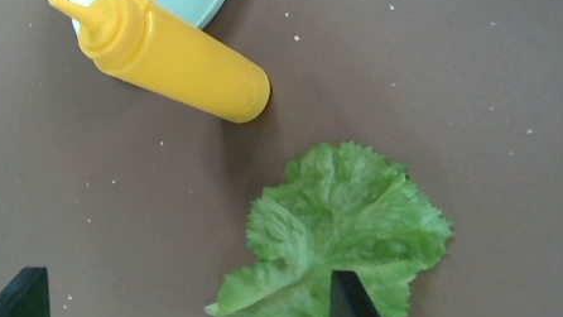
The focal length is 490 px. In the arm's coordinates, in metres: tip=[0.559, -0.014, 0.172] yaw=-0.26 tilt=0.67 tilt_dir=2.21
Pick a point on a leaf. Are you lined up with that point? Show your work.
Leaf: at (337, 248)
Spot straight below the gripper: (353, 262)
Gap right in the image ~ -0.006 m
Gap up in the image ~ 0.009 m
Image right, in the arm's axes = (cos(yaw), sin(yaw)) = (cos(-0.26), sin(-0.26)) = (0.966, -0.257)
Image up, in the arm's axes = (-sin(yaw), cos(yaw)) = (0.257, 0.966)
Move = gap right * image right + gap up * image up = -0.006 * (0.966, -0.257) + 0.009 * (0.257, 0.966) = (-0.003, 0.010) m
Target = tip + move = (0.559, -0.014) + (-0.003, 0.010) = (0.556, -0.004) m
Length of the move = sqrt((-0.003)**2 + 0.010**2) = 0.010 m
Lined up (within 0.02 m)? 0.010 < 0.02, so yes
